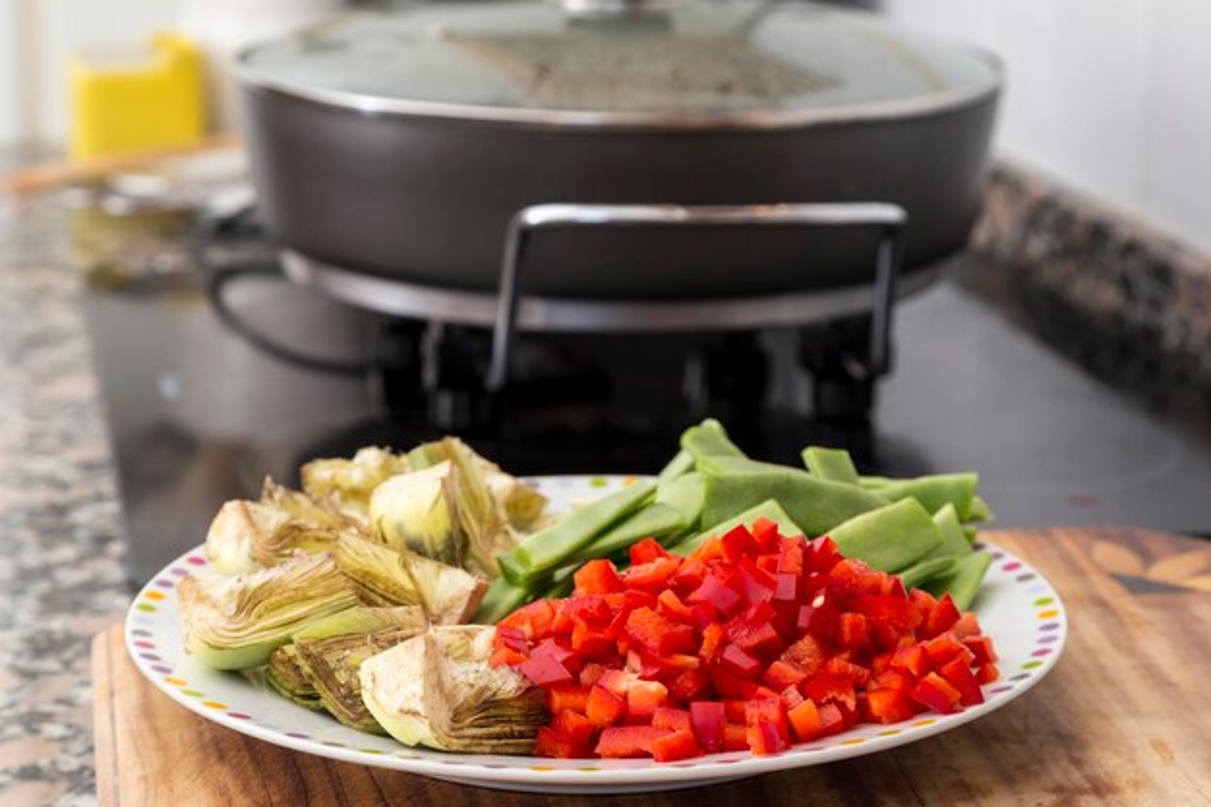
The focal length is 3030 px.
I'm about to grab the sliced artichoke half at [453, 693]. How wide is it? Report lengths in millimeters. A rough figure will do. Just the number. 35
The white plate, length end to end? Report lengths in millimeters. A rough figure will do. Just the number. 257
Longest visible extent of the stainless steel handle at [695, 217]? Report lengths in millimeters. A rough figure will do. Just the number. 153
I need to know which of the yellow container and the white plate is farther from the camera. yellow container
